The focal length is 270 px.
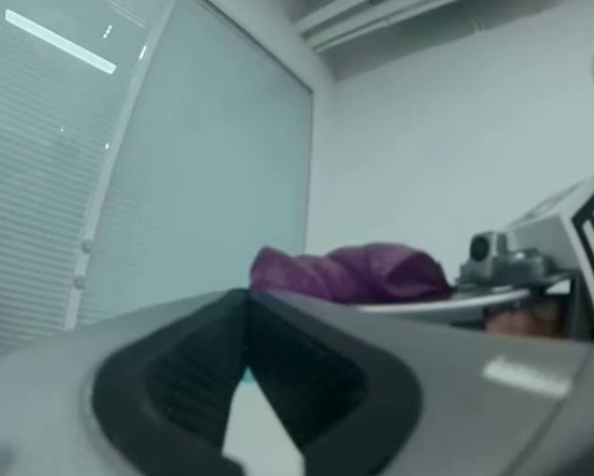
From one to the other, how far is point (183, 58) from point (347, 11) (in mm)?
1239

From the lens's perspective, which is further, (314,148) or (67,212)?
(314,148)

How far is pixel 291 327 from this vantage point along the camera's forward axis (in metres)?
0.094

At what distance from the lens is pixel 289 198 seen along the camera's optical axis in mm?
1458

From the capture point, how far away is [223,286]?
1.114 m

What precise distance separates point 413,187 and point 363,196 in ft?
0.942

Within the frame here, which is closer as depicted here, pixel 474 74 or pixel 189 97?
pixel 189 97

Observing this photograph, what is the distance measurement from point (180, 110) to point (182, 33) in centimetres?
37.4

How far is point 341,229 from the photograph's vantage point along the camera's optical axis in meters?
1.643

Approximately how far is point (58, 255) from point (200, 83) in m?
0.859

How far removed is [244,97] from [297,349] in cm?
131.7

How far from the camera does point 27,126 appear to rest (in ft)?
1.565

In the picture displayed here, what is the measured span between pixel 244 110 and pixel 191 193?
52.0cm

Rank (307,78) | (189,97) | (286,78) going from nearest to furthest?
(189,97)
(286,78)
(307,78)

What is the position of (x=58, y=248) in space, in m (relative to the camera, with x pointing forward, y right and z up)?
(0.605, -0.665, -0.075)

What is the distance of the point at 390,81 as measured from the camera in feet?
5.417

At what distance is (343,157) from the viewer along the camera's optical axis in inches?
68.46

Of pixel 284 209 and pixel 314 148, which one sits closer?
pixel 284 209

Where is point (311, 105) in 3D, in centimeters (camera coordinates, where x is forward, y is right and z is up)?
(165.4, 12.2, 85.9)

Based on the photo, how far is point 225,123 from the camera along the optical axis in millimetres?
1081

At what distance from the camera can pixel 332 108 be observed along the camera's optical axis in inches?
72.99

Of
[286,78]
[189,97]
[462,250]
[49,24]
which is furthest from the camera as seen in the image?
[286,78]

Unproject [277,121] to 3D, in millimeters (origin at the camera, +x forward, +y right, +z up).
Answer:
(1372, -91, 625)
